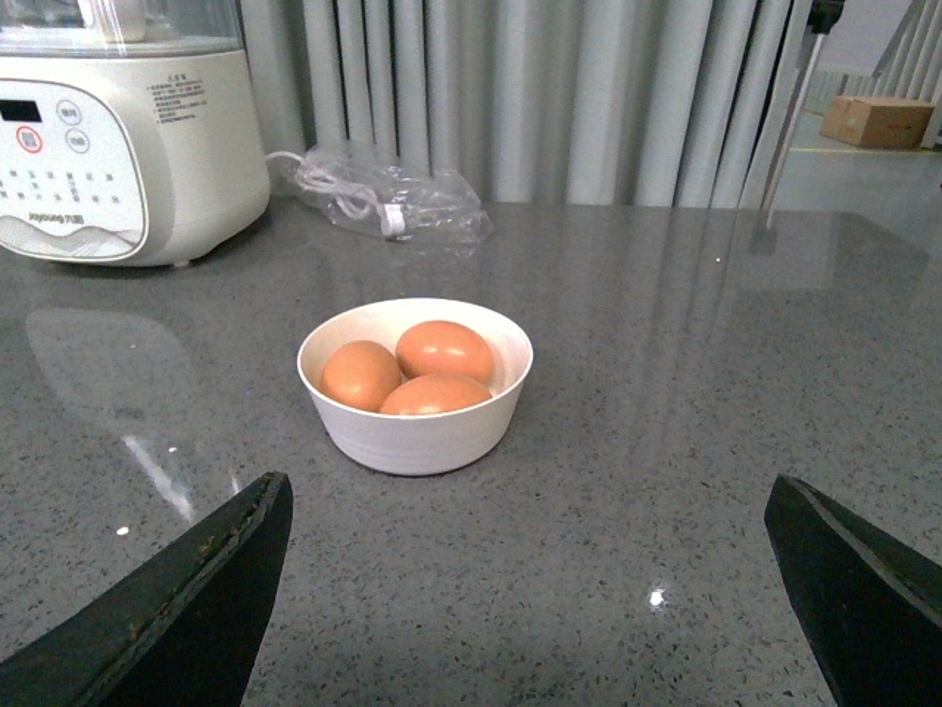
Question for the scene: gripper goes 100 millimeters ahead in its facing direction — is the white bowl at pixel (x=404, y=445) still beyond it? yes
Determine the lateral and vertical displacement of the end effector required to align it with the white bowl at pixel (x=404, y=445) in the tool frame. In gripper coordinates, pointing the fingers straight at the white bowl at pixel (x=404, y=445) calls for a shift of 38 millimeters left and 92 millimeters down.
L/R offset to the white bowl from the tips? Seen from the wrist camera, the white bowl is offset from the fingertips by 38 millimeters left.
